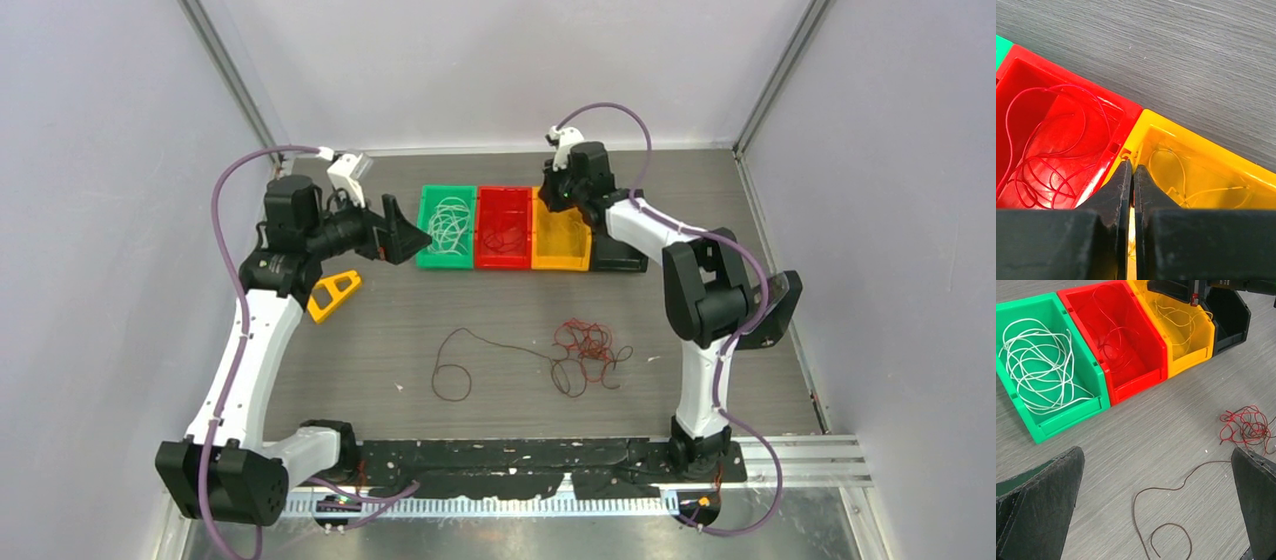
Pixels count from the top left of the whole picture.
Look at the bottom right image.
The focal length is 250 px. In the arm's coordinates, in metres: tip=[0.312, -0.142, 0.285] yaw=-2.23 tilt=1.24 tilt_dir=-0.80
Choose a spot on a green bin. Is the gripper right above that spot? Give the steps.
Green bin: at (1073, 413)
Where the gripper would land: (1095, 487)
Offset right in the image ≈ -0.045 m
Offset up in the image ≈ 0.099 m
Image right, in the arm's axes = (cos(yaw), sin(yaw)) = (cos(-2.23), sin(-2.23)) = (-0.612, -0.790)
Image up, in the arm's axes = (-sin(yaw), cos(yaw)) = (0.790, -0.612)
Move = offset right × image right + offset up × image up = -0.045 × (-0.612, -0.790) + 0.099 × (0.790, -0.612) = (0.106, -0.025) m
New position = tip + move = (0.312, -0.142) + (0.106, -0.025) = (0.418, -0.167) m
Distance to move = √(0.106² + (-0.025)²) = 0.109 m
Lined up (within 0.02 m)? 0.109 ≥ 0.02, so no
